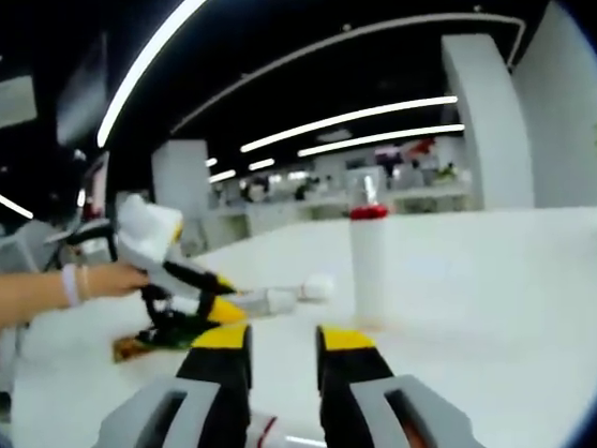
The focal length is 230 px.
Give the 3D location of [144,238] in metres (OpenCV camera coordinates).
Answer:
(-0.166, 0.015, 0.205)

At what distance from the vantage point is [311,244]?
0.658 meters

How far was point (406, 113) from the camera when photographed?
4098 mm

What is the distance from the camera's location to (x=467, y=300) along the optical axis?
215mm

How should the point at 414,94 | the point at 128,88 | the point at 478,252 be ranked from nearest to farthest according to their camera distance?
1. the point at 478,252
2. the point at 128,88
3. the point at 414,94

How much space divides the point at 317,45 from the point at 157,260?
289.5cm

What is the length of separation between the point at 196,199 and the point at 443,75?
532.3 centimetres

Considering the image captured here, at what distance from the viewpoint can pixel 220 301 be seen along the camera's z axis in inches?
10.20

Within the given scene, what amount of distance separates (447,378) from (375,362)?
0.405 feet

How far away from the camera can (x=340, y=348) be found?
83 millimetres

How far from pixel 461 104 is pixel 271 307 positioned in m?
3.006

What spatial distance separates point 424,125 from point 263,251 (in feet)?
16.010

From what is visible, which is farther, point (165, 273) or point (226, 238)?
point (226, 238)

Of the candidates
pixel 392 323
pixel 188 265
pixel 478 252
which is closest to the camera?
pixel 392 323

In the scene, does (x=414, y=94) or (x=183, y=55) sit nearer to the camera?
(x=183, y=55)

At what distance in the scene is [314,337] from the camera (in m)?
0.225

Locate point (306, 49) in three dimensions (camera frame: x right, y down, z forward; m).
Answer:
(0.123, -2.116, 2.174)

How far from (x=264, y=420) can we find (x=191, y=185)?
496.1 cm

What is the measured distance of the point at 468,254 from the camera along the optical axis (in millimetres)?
349

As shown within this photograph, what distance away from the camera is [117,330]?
0.782ft

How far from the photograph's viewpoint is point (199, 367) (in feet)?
0.204

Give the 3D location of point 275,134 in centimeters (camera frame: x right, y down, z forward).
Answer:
(-48.7, -200.5, 480.8)

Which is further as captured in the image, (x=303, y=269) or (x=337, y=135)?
(x=337, y=135)
